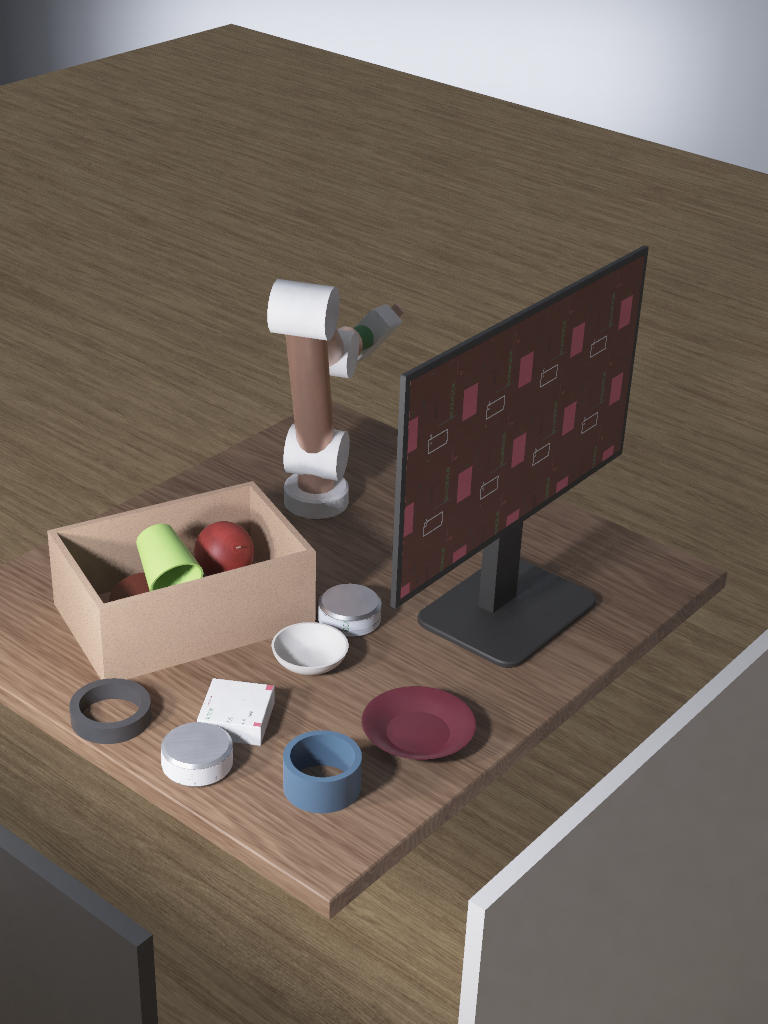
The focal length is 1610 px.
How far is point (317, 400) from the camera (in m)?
2.29
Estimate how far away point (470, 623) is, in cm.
218.6
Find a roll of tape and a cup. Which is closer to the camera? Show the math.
Roll of tape: at (322, 788), depth ≈ 185.5 cm
Cup: at (166, 558), depth ≈ 208.7 cm
Compare the depths: 185.5 < 208.7
Closer to the camera: roll of tape
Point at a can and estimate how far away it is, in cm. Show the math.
Pixel: (350, 609)
Edges: (318, 611), (380, 611)
Apparent size = 380 - 318 = 62 px
True size ≈ 8.3 cm
Distance = focal length * true size / apparent size = 1610 * 8.3 / 62 = 215.5 cm
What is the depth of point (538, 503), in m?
2.17
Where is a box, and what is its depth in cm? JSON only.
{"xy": [239, 709], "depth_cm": 198.4}
